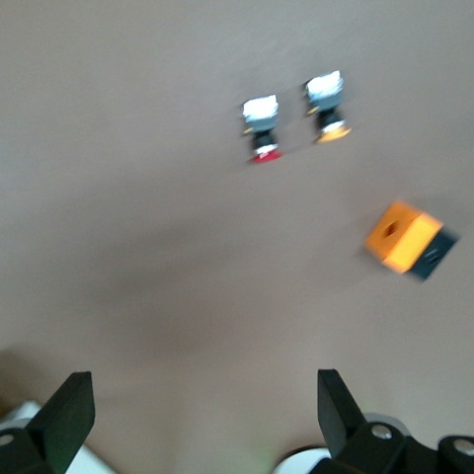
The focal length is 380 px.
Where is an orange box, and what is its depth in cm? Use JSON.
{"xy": [404, 238], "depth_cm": 47.4}
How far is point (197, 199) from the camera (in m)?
0.524
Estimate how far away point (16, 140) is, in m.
0.491
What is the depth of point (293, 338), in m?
0.600
